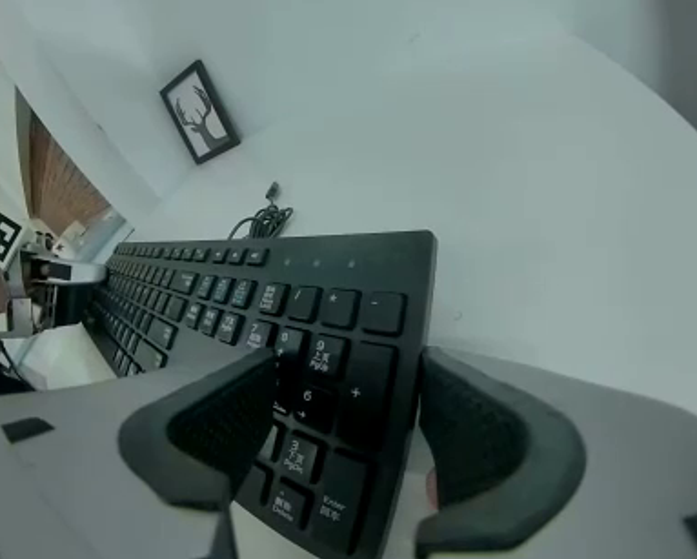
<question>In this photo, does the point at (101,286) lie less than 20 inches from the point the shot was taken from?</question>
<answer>yes</answer>
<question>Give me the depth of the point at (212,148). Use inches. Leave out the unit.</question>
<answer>21.0</answer>
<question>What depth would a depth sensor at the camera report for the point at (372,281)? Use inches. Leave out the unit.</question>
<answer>4.4</answer>
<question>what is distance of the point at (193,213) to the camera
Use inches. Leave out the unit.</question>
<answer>14.3</answer>
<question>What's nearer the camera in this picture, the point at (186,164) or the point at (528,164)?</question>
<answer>point at (528,164)</answer>
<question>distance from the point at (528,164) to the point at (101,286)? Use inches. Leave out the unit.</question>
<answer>16.0</answer>
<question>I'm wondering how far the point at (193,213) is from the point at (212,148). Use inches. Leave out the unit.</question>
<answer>10.8</answer>
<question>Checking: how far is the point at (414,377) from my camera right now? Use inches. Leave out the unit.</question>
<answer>3.9</answer>
